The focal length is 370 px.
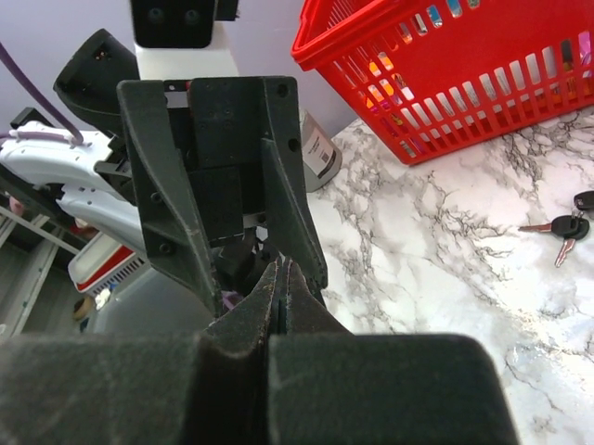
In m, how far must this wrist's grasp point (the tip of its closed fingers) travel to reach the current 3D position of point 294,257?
0.05

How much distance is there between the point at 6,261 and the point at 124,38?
2611mm

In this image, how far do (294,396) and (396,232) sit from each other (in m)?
0.47

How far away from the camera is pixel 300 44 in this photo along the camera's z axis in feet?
1.35

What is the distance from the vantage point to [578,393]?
283 mm

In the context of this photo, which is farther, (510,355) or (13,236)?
(13,236)

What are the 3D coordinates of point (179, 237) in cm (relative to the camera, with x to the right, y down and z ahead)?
(-5.9, 0.7, 17.9)

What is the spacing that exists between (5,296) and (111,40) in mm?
2779

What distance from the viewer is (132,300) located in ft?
2.74

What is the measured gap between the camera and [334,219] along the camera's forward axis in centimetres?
57.8

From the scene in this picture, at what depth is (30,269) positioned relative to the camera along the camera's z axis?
237.8 centimetres

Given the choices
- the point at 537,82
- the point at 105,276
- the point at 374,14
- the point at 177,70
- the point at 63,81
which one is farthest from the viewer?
the point at 105,276

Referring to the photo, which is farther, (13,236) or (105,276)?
(13,236)

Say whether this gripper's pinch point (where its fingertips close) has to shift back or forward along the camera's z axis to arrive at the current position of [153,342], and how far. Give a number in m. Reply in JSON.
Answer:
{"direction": "back", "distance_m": 0.115}

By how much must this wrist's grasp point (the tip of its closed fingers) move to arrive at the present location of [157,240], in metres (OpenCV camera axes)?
(-0.073, -0.011, 0.054)

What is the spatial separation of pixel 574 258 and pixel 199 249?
0.35 m

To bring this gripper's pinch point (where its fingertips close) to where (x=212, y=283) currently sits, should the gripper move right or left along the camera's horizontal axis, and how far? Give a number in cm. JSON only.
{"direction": "left", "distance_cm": 3.1}

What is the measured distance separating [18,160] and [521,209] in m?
0.56

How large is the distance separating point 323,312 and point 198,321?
592 millimetres

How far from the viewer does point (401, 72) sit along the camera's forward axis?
1.321 feet

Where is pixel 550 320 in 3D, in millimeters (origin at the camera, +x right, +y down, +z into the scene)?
(225, 86, 322)

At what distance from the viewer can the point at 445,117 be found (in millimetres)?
448

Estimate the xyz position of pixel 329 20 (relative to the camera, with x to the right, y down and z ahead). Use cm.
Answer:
(4.2, -27.8, 49.3)

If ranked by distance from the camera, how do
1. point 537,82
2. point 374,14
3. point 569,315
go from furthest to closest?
point 537,82 → point 374,14 → point 569,315

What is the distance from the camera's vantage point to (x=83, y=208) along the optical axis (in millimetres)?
470

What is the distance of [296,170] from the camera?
0.659 ft

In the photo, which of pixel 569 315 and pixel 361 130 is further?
pixel 361 130
